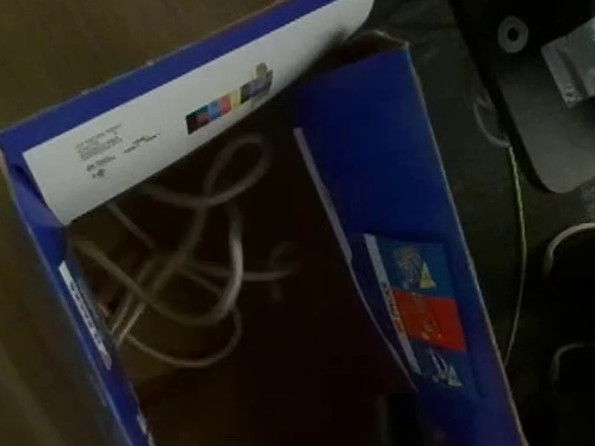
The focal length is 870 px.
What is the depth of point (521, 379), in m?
1.464
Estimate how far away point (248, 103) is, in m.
0.370
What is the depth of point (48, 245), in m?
0.324
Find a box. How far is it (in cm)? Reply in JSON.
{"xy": [297, 426], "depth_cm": 60.1}
